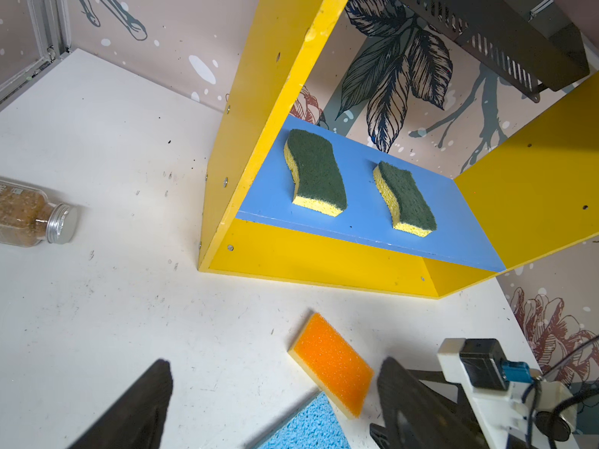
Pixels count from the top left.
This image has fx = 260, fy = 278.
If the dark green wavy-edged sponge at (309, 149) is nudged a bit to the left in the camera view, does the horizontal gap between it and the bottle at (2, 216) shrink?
yes
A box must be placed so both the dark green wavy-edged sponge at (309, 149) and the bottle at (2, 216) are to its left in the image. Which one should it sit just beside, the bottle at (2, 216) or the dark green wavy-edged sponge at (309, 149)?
the dark green wavy-edged sponge
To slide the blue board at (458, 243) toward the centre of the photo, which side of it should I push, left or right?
right
